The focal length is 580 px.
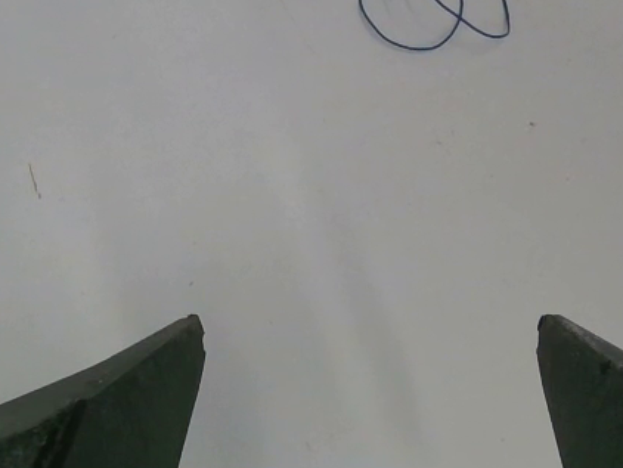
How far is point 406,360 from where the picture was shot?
0.35 meters

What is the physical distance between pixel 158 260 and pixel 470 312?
19.9 centimetres

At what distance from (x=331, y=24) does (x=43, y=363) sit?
0.29 metres

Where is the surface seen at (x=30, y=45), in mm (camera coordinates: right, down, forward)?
(-188, -127, 416)

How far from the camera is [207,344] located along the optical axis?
14.04 inches

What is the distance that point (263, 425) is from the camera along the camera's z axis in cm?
34.3

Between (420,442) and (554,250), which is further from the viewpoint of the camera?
(554,250)

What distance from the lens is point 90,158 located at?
392 millimetres

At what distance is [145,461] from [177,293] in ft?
0.84

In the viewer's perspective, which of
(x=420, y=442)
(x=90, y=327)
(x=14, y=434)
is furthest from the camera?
(x=90, y=327)

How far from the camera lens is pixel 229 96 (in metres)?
0.40

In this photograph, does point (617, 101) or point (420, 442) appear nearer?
point (420, 442)

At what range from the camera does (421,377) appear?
34.8cm

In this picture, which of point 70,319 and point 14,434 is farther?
point 70,319

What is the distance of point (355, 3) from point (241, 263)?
207mm

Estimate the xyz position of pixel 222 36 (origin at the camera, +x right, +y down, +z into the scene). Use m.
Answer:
(-0.061, -0.137, 0.416)

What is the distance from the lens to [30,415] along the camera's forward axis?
0.09 meters

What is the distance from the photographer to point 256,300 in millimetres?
364

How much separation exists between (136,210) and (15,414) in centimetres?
30.1

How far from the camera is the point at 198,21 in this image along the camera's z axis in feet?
1.38

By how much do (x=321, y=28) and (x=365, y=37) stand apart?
3.2 centimetres

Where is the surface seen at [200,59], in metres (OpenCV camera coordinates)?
(-0.075, -0.119, 0.412)

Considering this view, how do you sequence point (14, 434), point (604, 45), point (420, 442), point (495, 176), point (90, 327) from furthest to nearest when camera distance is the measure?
point (604, 45) → point (495, 176) → point (90, 327) → point (420, 442) → point (14, 434)
